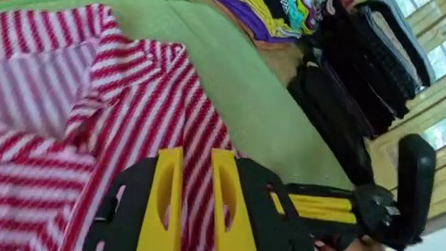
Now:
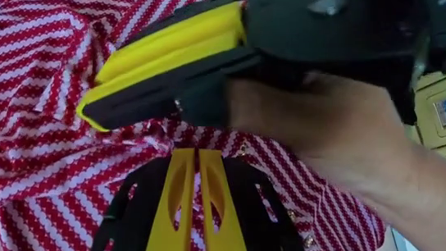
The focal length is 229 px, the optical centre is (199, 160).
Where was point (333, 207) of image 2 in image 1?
out of view
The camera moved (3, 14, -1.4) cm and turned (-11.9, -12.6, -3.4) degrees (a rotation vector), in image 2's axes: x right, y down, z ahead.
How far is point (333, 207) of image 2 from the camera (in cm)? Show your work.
In image 1: out of view, so can't triangulate
Estimated depth ≈ 26.6 cm
